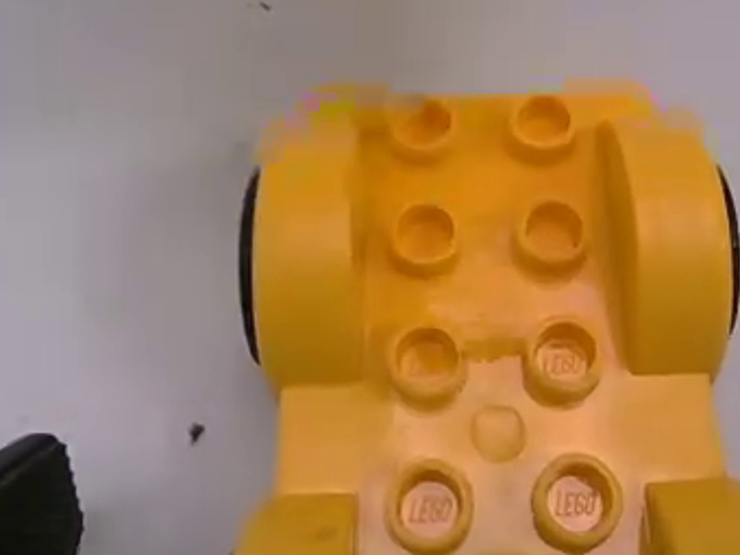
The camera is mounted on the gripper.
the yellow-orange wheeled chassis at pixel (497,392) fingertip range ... 10 millimeters
